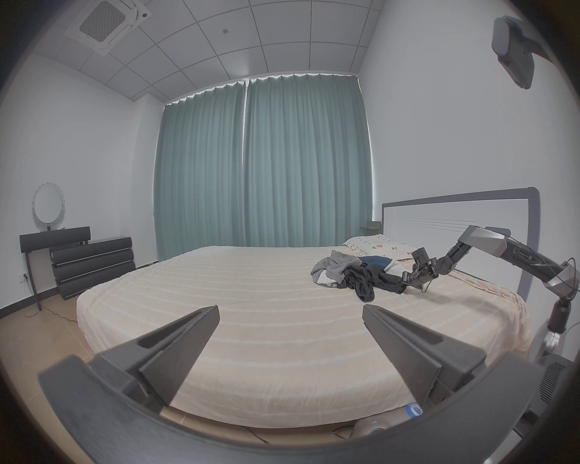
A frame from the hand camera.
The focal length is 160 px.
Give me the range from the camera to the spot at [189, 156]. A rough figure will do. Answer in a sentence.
In camera coordinates, the spot at [189, 156] has a depth of 78 in.

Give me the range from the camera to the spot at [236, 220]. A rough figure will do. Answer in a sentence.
In camera coordinates, the spot at [236, 220] has a depth of 80 in.

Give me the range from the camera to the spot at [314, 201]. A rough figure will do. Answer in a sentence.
In camera coordinates, the spot at [314, 201] has a depth of 76 in.

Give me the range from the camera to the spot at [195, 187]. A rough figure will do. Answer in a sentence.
In camera coordinates, the spot at [195, 187] has a depth of 80 in.

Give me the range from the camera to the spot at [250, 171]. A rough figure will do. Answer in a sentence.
In camera coordinates, the spot at [250, 171] has a depth of 76 in.

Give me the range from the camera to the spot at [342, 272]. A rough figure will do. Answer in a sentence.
In camera coordinates, the spot at [342, 272] has a depth of 27 in.

